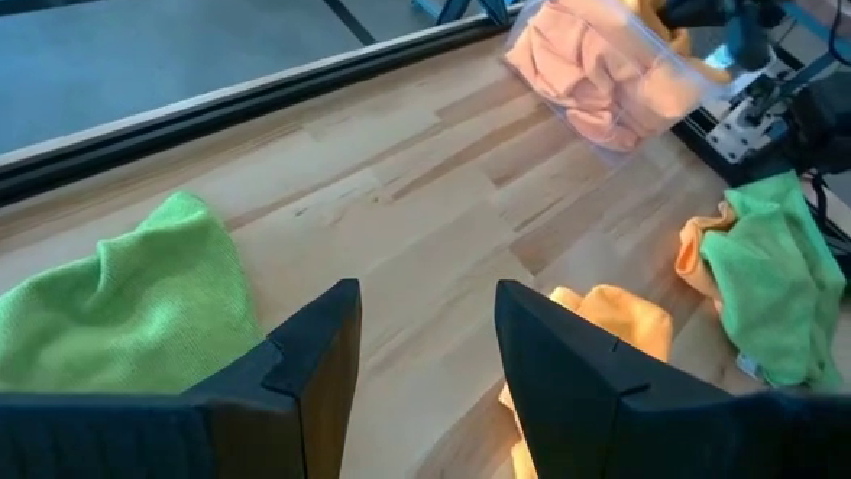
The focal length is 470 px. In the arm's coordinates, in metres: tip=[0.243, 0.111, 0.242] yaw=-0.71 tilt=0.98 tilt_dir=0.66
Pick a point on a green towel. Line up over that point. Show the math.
Green towel: pixel (132, 320)
Spot straight below the gripper: (298, 457)
Gap right in the image ~ -0.119 m
Gap up in the image ~ 0.073 m
Image right, in the arm's axes = (cos(yaw), sin(yaw)) = (cos(-0.71), sin(-0.71)) = (0.758, -0.652)
Image up, in the arm's axes = (-sin(yaw), cos(yaw)) = (0.652, 0.758)
Move = gap right * image right + gap up * image up = -0.119 * (0.758, -0.652) + 0.073 * (0.652, 0.758) = (-0.043, 0.133) m
New position = tip + move = (0.243, 0.111) + (-0.043, 0.133) = (0.200, 0.244) m
Distance to move = sqrt((-0.043)**2 + 0.133**2) = 0.140 m
Lined up to begin with (within 0.02 m)? 0.140 >= 0.02, so no
